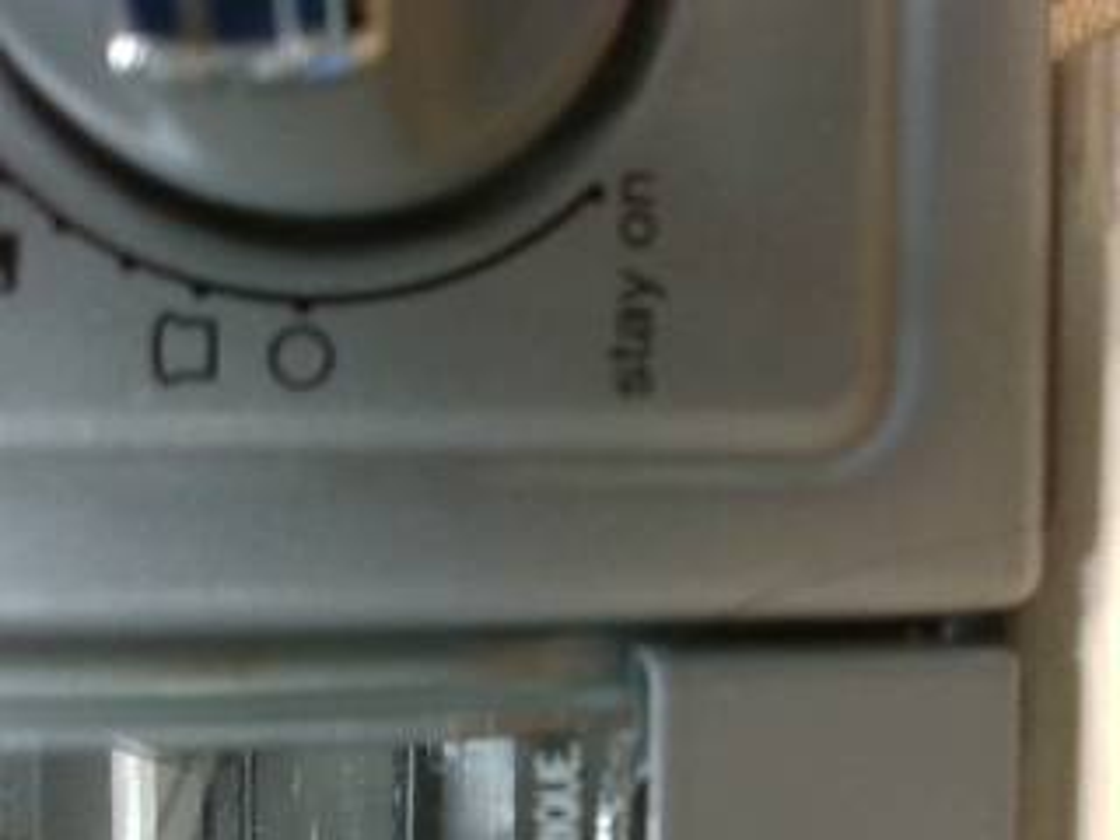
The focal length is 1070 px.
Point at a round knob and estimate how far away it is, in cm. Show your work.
Location: (320, 117)
Endpoints: (54, 108), (568, 108)
Apparent size = 568 - 54 = 514 px
Real size ≈ 2.6 cm
Depth = focal length × real size / apparent size = 1070 × 2.6 / 514 = 5.4 cm
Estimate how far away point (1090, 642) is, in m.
0.07
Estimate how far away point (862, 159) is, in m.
0.06
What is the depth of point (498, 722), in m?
0.06
